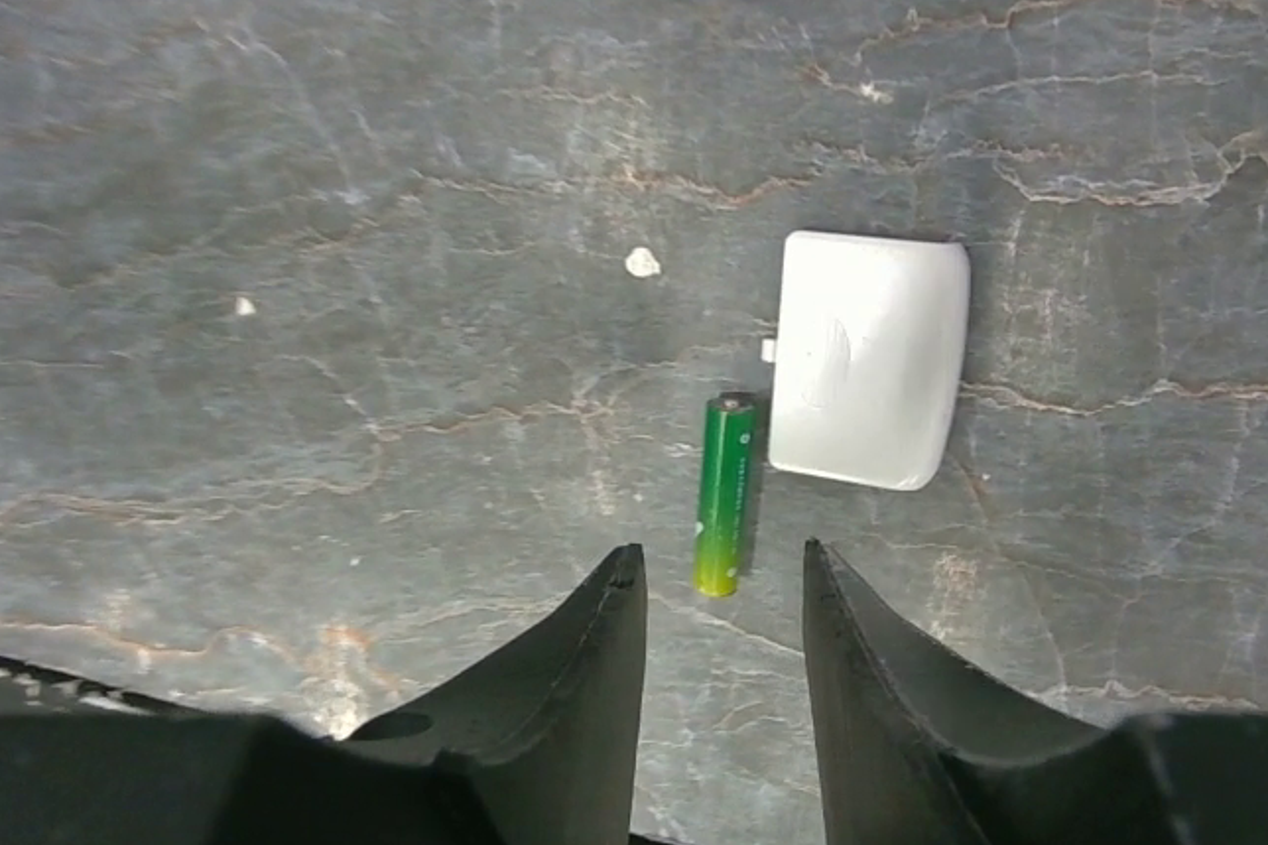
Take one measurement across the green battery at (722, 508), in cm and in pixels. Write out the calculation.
Physical size ≈ 4.5 cm
Edges: (716, 596), (732, 392)
Apparent size = √((732 - 716)² + (596 - 392)²) = 205 px
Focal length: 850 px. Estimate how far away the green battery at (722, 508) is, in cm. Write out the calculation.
Depth = focal length × physical size / apparent size = 850 × 4.5 / 205 = 18.7 cm
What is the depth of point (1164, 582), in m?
0.175
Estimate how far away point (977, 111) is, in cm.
15.3
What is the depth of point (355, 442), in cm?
20.4
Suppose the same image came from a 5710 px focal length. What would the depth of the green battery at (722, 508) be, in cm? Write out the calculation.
Depth = focal length × physical size / apparent size = 5710 × 4.5 / 205 = 125.3 cm
